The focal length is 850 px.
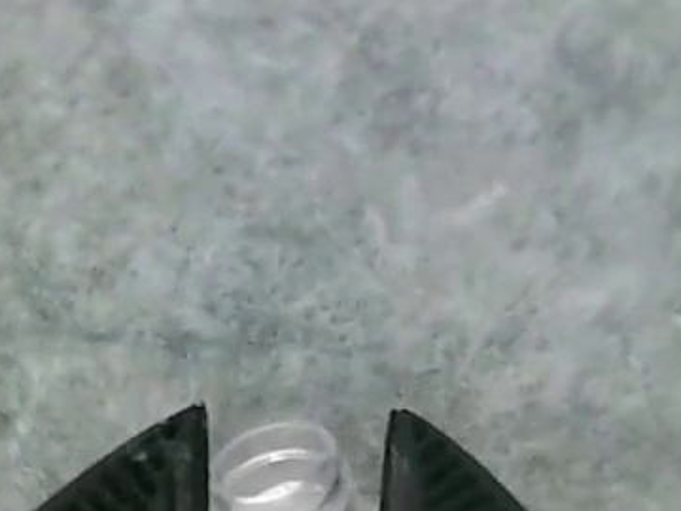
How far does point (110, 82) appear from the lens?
12.2 cm

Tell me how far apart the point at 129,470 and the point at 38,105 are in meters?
0.054

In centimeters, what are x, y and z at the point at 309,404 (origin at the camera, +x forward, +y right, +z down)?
(14.3, -0.5, 2.5)

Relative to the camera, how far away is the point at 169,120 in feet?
0.409

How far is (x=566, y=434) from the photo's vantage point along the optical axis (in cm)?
14.7

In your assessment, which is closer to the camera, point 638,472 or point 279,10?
point 279,10

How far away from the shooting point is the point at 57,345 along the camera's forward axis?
0.451ft

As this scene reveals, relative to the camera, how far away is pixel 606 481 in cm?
15.1

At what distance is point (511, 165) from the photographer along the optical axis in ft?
0.423

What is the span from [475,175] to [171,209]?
0.152ft

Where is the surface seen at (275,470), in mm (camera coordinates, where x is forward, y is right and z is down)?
(133, -10, 34)

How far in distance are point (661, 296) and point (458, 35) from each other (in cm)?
5.3

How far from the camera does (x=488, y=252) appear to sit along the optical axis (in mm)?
134

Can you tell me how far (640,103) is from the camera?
12.6cm

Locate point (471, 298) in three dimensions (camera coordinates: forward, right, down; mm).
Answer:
(137, 21, 7)

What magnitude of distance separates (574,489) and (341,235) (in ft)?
0.207

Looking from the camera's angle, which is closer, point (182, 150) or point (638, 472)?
point (182, 150)

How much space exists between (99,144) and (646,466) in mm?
106

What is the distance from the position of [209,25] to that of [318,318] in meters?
0.048

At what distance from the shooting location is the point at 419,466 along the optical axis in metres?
0.119
